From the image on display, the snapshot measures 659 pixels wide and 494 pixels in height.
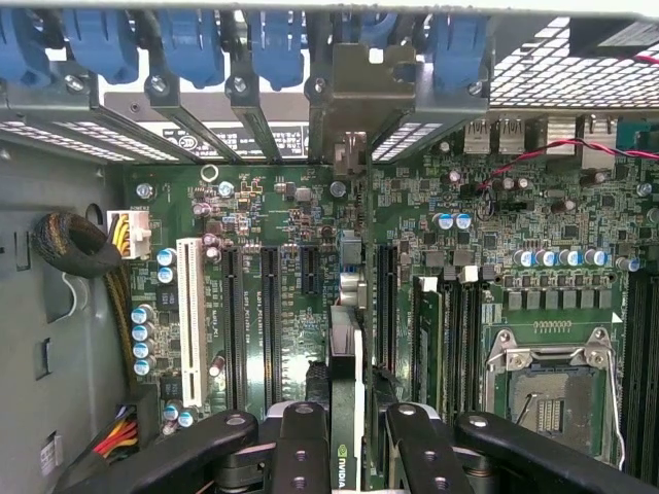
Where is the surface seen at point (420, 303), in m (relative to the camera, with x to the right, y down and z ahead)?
(0.048, 0.027, 0.213)

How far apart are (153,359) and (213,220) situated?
0.080 metres

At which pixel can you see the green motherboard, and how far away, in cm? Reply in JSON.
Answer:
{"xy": [278, 206], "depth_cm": 21.3}

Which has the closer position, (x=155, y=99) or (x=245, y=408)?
(x=155, y=99)

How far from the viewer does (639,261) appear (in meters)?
0.225

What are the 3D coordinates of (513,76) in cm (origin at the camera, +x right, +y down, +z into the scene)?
(6.4, -6.1, 14.0)

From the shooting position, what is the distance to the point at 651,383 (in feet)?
0.758

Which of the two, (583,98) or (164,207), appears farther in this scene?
(164,207)

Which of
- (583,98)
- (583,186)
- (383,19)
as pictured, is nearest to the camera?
(383,19)

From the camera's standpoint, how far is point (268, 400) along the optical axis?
8.68 inches

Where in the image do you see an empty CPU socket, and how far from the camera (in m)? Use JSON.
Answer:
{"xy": [546, 385], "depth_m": 0.228}

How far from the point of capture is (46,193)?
158 mm

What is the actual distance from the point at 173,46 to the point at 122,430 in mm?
173

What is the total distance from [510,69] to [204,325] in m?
0.179

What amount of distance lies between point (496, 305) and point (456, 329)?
27 millimetres

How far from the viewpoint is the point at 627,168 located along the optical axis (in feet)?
0.726

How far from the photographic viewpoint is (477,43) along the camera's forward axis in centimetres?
9.1

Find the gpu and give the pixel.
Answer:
(348, 339)

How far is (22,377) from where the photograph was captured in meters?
0.144

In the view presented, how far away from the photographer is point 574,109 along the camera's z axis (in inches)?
7.13
